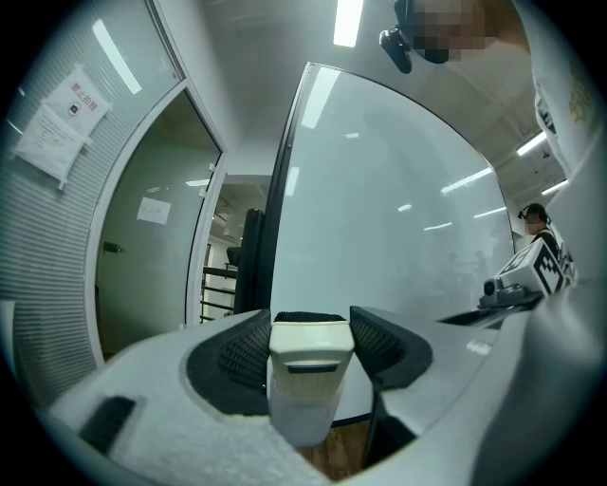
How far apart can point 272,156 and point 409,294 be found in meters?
1.897

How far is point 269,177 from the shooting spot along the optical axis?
1599 mm

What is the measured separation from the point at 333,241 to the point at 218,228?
142.04 inches

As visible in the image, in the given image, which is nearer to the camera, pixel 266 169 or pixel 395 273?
pixel 395 273

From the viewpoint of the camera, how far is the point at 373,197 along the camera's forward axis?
0.667 feet

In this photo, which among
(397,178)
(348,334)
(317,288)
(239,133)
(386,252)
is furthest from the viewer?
(239,133)

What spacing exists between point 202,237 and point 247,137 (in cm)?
144.4

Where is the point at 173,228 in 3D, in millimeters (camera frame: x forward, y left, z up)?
(995, 1182, 124)

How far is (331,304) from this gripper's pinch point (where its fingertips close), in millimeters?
67

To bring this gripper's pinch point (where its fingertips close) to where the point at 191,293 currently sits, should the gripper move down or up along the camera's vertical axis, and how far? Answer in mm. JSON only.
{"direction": "down", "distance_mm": 450}

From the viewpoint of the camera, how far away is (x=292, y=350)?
0.063m

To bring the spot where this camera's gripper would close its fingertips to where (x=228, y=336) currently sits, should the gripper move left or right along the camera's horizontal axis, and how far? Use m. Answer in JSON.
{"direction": "left", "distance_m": 0.045}

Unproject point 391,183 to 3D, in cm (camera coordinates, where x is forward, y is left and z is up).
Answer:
(21.4, -14.4, 10.0)

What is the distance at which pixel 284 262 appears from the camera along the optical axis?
6.60 inches

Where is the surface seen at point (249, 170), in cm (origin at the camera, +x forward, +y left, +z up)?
(155.3, 68.2, 86.7)

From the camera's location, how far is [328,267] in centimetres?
17.5

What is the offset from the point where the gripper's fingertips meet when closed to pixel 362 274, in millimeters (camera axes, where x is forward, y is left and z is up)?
(71, -67, 10)

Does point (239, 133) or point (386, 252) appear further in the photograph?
point (239, 133)

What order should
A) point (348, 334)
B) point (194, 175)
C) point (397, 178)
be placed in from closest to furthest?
1. point (348, 334)
2. point (397, 178)
3. point (194, 175)

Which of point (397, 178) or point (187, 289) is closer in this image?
point (397, 178)

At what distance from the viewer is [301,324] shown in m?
0.077

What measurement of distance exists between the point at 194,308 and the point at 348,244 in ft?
5.388

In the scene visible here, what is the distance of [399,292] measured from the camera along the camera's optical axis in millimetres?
185

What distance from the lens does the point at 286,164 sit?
0.621ft

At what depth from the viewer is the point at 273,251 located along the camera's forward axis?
0.545ft

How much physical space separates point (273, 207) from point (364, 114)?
303mm

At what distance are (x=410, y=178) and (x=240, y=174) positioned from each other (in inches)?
70.66
